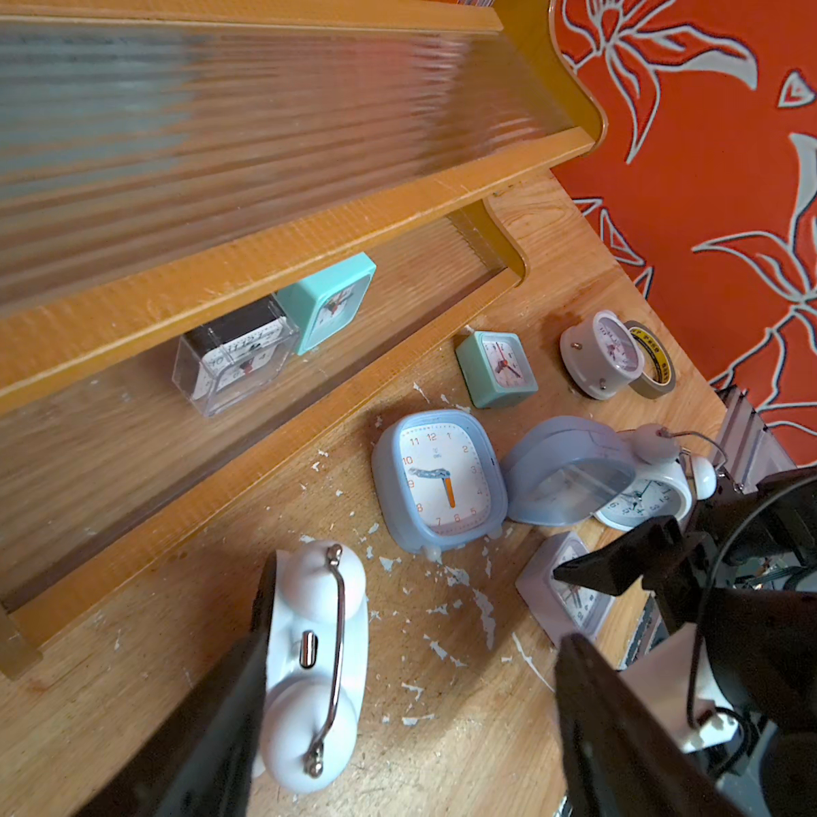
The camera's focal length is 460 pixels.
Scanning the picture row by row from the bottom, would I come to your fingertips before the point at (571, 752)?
no
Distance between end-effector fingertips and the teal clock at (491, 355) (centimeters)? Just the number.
34.1
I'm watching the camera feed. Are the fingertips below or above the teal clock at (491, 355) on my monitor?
below
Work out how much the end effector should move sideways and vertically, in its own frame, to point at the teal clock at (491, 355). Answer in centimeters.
right by 7.8; down by 7.0
